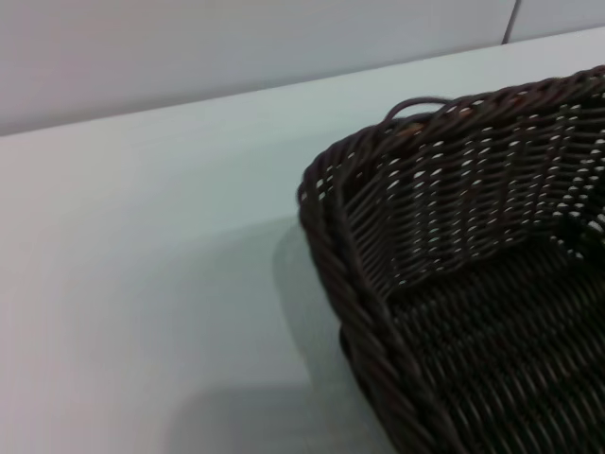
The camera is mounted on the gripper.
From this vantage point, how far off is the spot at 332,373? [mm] Roughly 339 mm from the viewpoint.
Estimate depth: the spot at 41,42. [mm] Maybe 408 mm.
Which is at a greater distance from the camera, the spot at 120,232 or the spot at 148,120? Looks like the spot at 148,120.
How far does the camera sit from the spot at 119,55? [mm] Looks like 436 mm.
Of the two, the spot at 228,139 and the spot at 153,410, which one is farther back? It would be the spot at 228,139.
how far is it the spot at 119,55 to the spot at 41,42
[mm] 54 mm
